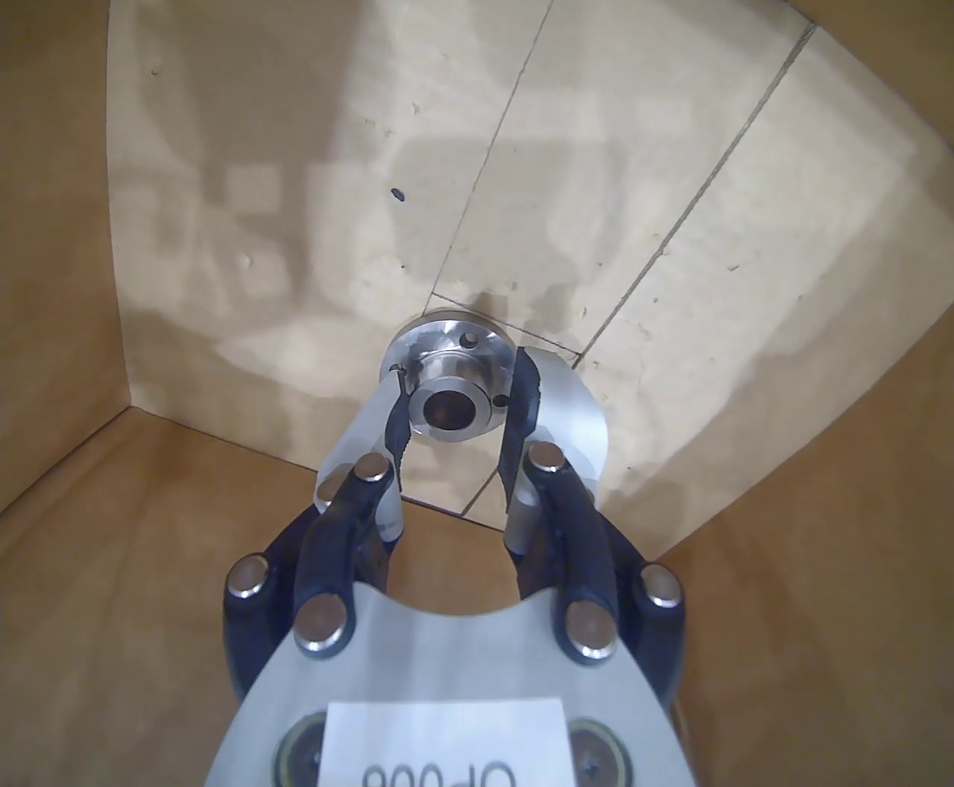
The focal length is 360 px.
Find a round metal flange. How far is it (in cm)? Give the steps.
Pixel: (455, 359)
Endpoints: (436, 438), (456, 310)
Size in the image = sqrt((456 - 436)**2 + (438 - 310)**2) = 130 px
Actual size ~ 4.7 cm
Depth = focal length * actual size / size in the image = 360 * 4.7 / 130 = 13.0 cm
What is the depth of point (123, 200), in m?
0.113
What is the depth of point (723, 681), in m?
0.142
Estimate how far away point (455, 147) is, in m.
0.102
